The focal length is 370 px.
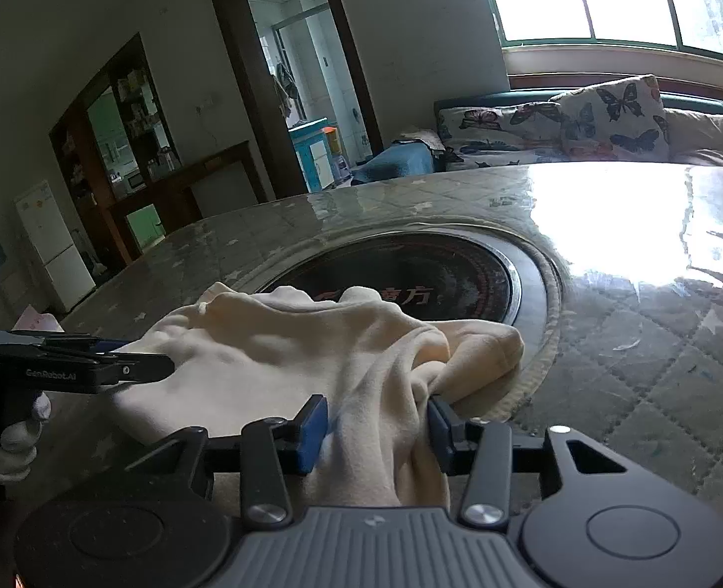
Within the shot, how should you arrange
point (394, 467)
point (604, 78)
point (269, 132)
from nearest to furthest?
point (394, 467) → point (604, 78) → point (269, 132)

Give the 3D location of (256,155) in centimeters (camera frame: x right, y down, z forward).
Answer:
(-76.7, -101.8, 249.8)

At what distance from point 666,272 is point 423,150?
1.484 meters

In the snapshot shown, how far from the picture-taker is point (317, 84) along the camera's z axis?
400.9 cm

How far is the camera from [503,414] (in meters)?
0.159

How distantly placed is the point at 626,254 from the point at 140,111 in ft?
12.790

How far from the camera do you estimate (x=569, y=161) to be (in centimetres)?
143.7

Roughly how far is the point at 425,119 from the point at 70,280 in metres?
4.128

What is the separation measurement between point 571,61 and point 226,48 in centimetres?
237.3

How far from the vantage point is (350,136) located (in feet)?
14.675

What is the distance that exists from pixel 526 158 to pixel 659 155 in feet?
2.285

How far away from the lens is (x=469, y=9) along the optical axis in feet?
4.862

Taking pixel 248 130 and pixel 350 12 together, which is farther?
pixel 248 130

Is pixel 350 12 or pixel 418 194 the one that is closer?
pixel 418 194

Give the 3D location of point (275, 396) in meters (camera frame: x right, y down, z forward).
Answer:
(-0.042, 0.049, 0.171)

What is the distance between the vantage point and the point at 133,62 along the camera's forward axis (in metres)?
2.356

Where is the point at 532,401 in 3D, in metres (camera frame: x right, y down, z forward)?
(0.083, 0.052, 0.161)

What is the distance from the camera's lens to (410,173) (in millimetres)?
1369

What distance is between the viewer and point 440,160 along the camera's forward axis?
1660 millimetres

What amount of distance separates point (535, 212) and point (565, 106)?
1522 millimetres

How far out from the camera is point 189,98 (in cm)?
237.8

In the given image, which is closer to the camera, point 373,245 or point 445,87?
point 373,245

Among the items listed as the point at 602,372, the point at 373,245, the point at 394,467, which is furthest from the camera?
the point at 373,245
